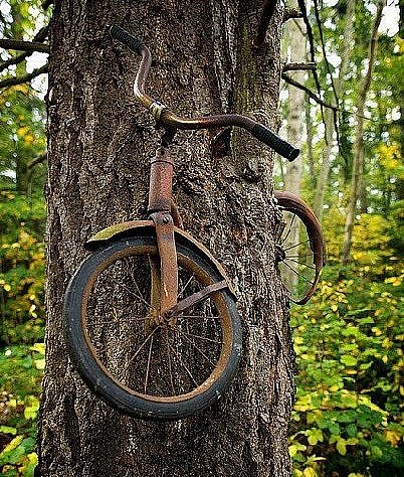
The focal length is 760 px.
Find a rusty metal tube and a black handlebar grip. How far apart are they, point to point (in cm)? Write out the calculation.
Rusty metal tube: pixel (197, 121), depth ≈ 163.2 cm
Black handlebar grip: pixel (275, 142), depth ≈ 160.4 cm
Offset across the image ≈ 17.3 cm
Depth offset = 163.2 - 160.4 = 2.8 cm
Distance = sqrt(offset across the image^2 + depth offset^2) = sqrt(17.3^2 + 2.8^2) = 17.5 cm
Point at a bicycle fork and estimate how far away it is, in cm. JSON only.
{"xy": [168, 245], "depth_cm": 167.2}
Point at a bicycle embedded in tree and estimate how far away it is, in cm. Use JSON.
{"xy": [157, 292], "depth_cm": 175.4}
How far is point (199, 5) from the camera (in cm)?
208.0
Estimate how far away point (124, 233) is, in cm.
165.0
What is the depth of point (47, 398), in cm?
203.6
